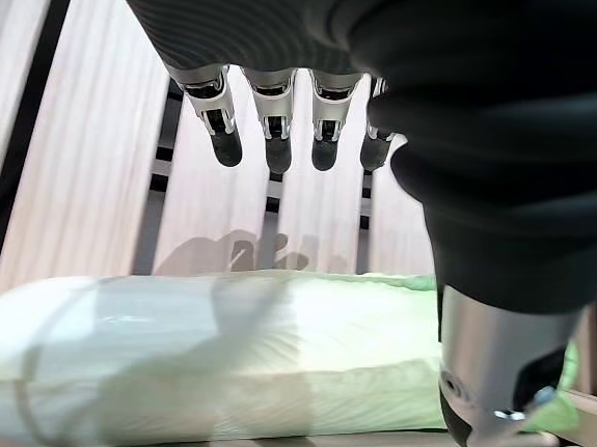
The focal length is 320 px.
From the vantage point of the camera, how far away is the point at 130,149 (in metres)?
0.231

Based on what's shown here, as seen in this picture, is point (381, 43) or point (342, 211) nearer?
point (381, 43)

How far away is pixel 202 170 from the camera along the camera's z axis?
0.244 metres

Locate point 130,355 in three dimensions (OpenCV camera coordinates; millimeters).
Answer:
(-65, 51, 126)

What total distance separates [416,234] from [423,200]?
0.243 meters

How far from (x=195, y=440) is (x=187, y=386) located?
0.073ft

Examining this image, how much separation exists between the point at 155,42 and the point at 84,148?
16.8 centimetres

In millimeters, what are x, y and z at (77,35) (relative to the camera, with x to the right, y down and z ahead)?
(-149, -127, 231)

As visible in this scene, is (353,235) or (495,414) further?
(353,235)

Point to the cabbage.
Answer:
(224, 351)

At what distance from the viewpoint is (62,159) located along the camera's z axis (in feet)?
0.713

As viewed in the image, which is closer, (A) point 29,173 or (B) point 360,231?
(A) point 29,173

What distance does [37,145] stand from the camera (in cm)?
21.4

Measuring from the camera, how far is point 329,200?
0.272 m

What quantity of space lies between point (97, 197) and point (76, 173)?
0.064ft

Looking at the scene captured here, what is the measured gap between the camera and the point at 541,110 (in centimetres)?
4.6

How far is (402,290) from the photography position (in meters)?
0.184

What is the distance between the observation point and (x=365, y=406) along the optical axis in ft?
0.488
